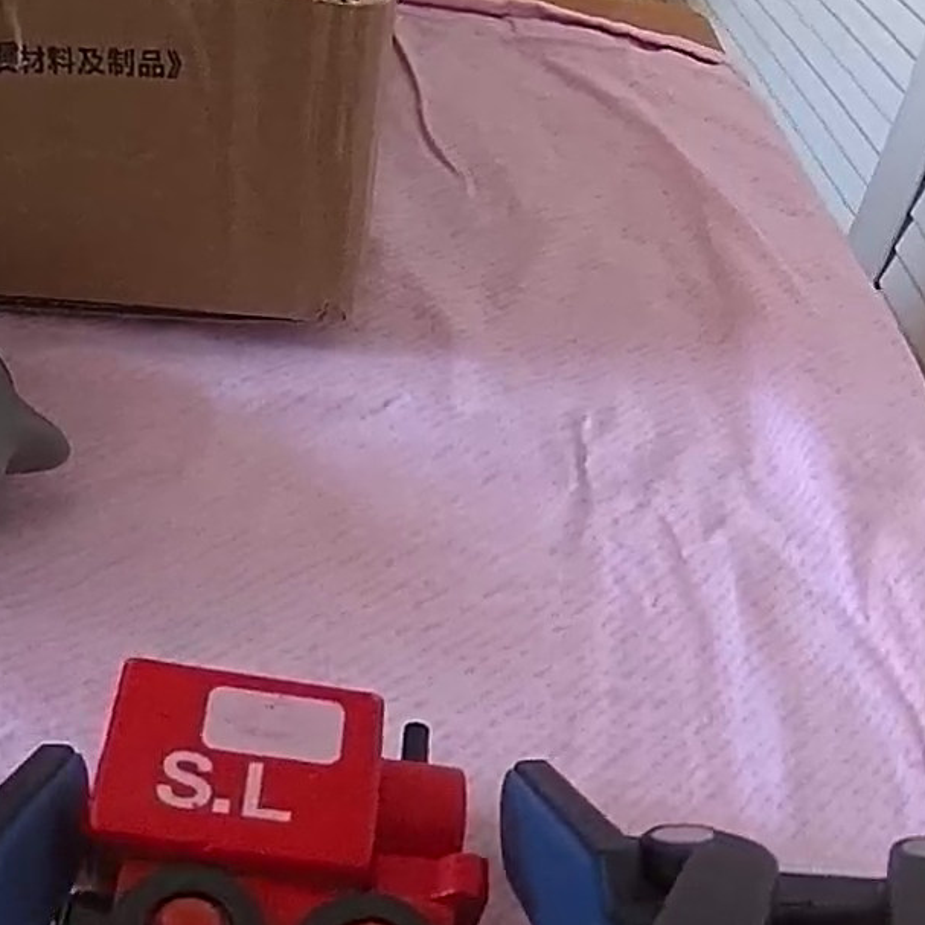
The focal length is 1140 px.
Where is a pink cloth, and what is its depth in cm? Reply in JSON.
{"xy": [619, 489], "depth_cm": 21.9}
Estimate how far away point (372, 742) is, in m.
0.131
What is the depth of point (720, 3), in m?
0.957
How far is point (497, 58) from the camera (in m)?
0.360
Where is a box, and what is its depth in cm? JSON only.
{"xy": [119, 118], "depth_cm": 20.2}
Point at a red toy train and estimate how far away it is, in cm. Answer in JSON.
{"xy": [279, 889], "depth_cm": 11.8}
